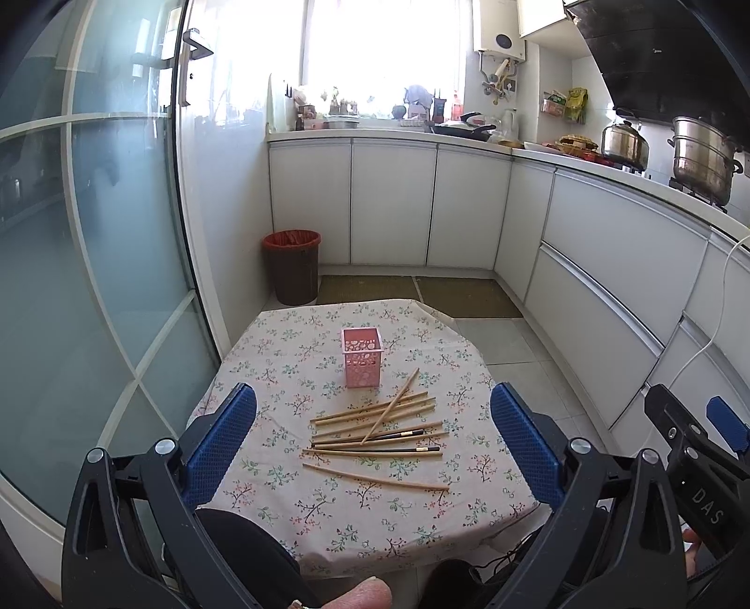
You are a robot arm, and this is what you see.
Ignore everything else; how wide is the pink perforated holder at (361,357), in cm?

6.9 cm.

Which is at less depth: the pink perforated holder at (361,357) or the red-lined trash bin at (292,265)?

The pink perforated holder.

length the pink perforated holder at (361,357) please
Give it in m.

0.123 m.

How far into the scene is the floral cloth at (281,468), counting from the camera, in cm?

40.6 cm.

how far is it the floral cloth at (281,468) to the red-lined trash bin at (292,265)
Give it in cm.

92.3 cm.

